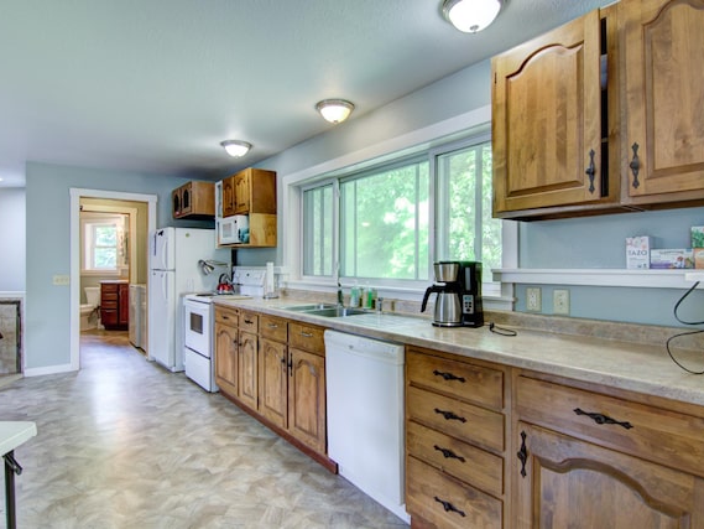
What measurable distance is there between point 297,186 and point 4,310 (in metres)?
3.56

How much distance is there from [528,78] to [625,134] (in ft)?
1.55

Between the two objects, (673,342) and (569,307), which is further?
(569,307)

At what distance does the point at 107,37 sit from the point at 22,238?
5596 millimetres

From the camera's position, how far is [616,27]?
147cm

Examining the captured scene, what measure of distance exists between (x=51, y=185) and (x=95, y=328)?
3704mm

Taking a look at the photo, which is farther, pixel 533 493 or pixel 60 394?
pixel 60 394

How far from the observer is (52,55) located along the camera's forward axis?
2125mm

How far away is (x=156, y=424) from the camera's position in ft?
10.0

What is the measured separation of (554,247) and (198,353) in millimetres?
3319

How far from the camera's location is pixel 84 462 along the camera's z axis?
2464 millimetres

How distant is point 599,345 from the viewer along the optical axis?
163cm

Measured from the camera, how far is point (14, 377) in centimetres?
428

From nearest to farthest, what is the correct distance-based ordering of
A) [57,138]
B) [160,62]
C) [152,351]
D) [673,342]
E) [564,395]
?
[564,395]
[673,342]
[160,62]
[57,138]
[152,351]

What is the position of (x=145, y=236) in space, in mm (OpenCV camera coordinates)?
(-3120, -430, 6146)

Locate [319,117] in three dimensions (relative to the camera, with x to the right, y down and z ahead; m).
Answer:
(-0.25, -1.12, 3.11)

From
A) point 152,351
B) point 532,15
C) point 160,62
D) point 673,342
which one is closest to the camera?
point 673,342

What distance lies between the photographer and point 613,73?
1.48 m

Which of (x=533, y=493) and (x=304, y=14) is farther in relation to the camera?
(x=304, y=14)

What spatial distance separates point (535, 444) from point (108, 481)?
2.23m

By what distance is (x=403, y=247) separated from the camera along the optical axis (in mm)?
2920

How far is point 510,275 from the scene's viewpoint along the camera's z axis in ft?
6.83

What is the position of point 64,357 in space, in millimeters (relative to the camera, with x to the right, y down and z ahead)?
(-3215, 1038, 4542)
